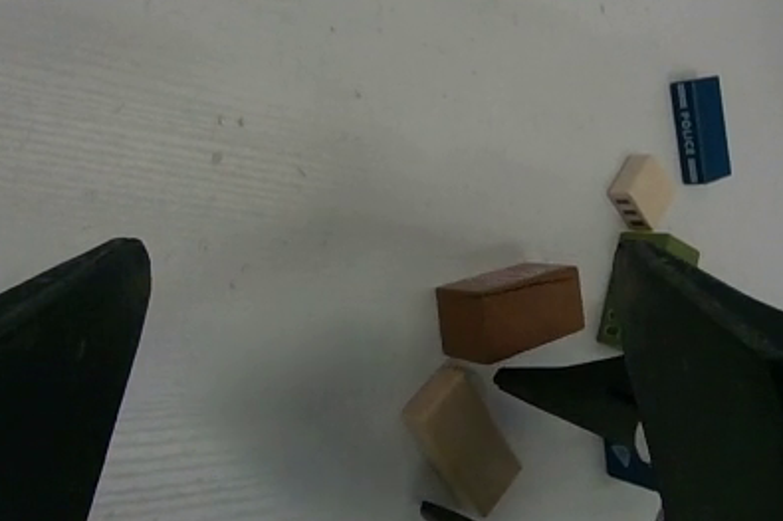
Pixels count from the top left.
Scanning the photo from top to bottom, do you reach the olive green block at (625, 260) before the dark blue block at (700, 127)? -> no
Stitching this image onto the left end of a panorama, would the smaller tan block at (641, 191) sit nearer the stitch line than the far edge? -> yes
If the photo is trimmed a little at a time from the top, which of the olive green block at (625, 260) or the dark blue block at (700, 127) gets cut off first? -> the dark blue block
